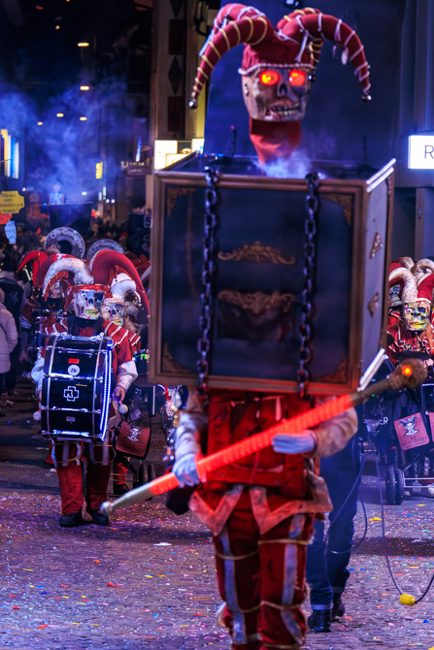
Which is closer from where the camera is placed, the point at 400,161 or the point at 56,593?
the point at 56,593

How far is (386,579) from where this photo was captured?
883 centimetres

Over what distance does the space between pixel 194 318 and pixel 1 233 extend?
37976 mm

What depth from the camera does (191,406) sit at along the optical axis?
5.63 meters

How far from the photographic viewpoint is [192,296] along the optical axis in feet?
18.1

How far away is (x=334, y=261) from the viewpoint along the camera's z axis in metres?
5.34

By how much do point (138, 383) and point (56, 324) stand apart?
9.15 ft

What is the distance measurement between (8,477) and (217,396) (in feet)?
25.3

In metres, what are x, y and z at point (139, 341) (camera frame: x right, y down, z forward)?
(-0.66, 0.14, 11.13)

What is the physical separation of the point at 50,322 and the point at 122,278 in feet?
3.40

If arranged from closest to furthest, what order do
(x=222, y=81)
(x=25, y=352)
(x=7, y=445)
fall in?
1. (x=222, y=81)
2. (x=7, y=445)
3. (x=25, y=352)

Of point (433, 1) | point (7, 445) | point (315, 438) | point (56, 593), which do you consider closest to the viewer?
point (315, 438)

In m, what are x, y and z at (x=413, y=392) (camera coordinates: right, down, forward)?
(1.85, 0.64, 12.37)

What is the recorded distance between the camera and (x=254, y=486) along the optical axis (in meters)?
5.40

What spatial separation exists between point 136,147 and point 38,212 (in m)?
11.1

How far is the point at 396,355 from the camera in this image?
1184cm

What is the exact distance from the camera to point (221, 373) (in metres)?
5.45

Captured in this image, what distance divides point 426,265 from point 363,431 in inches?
219

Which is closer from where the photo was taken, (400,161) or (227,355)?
(227,355)

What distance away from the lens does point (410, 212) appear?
31.1m

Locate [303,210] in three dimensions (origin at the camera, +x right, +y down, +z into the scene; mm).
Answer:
(348, -462, 5309)

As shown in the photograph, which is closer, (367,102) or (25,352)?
(367,102)

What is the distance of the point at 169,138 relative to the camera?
2066 inches
